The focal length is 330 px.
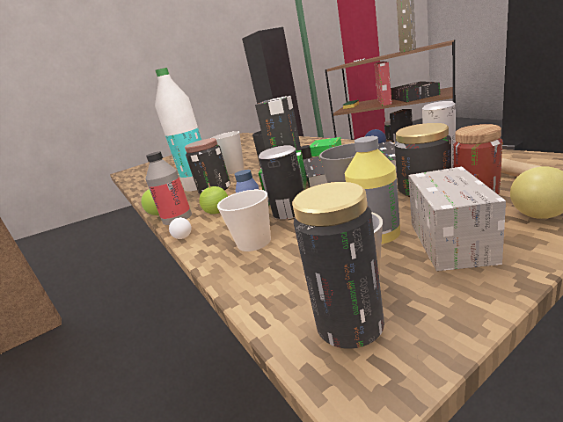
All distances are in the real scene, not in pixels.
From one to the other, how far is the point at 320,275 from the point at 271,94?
2.631 m

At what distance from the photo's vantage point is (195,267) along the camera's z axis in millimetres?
503

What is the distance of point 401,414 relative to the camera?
24.0 centimetres

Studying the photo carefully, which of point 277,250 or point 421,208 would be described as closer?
point 421,208

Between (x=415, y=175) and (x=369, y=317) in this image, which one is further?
(x=415, y=175)

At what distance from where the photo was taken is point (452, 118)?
1.854ft

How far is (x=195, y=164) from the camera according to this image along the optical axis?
792 mm

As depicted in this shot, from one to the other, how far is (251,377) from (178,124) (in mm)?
893

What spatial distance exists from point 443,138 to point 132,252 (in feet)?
7.625

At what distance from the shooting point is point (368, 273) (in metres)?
0.271

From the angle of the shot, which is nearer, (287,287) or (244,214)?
(287,287)

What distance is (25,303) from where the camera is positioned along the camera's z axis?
5.281 ft

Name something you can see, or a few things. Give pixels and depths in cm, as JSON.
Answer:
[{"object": "bottle", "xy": [376, 184], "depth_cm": 41.9}, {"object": "jar", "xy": [339, 263], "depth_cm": 26.0}]

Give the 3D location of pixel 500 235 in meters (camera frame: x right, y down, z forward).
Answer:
(0.233, 0.026, 0.348)

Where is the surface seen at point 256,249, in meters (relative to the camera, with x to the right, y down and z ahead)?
(-0.039, 0.060, 0.513)

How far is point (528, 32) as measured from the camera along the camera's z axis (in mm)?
1635

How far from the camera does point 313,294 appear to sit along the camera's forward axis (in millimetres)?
291

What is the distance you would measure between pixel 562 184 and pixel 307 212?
1.127ft
